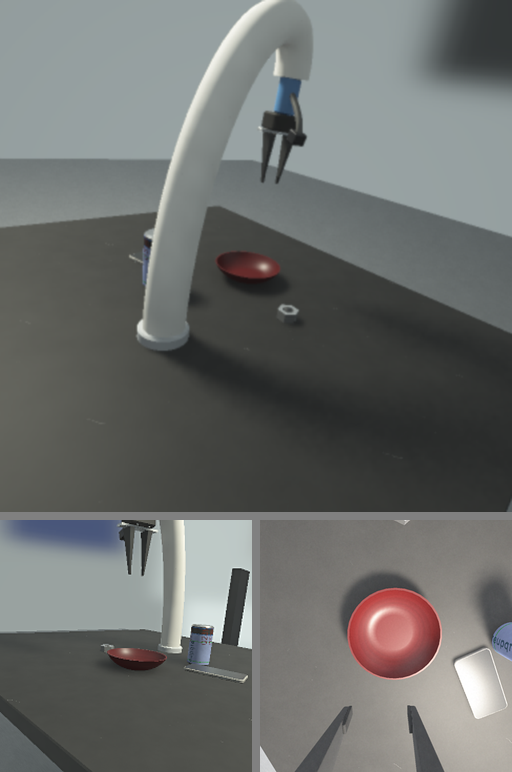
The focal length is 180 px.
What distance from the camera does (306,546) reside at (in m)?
0.304

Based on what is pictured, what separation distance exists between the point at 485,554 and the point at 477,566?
0.021 metres

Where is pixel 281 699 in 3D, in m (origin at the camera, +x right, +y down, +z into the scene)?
(-0.217, 0.113, 0.393)

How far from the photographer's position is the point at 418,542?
0.987ft

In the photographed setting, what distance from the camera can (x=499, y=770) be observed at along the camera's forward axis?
0.458 metres

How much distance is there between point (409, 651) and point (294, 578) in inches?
9.43

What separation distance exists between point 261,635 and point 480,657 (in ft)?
1.375

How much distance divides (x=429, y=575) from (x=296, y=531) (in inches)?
8.88

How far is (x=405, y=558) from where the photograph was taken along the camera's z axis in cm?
30.9

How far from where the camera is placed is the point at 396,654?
357mm

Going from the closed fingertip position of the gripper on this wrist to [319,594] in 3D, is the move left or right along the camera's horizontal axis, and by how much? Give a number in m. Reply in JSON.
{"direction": "left", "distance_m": 0.112}

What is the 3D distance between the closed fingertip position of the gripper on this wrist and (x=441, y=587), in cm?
27.2

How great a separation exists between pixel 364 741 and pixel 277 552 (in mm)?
413

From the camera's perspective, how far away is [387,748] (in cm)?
43.4

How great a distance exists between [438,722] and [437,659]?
15.7 centimetres

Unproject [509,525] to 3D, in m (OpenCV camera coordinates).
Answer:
(0.202, -0.196, 0.292)

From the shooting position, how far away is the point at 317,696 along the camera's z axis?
1.282 feet

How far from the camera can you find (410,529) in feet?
0.969

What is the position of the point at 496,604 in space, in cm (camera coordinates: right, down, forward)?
(20.5, -7.6, 33.1)

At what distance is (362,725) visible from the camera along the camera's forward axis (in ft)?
1.359
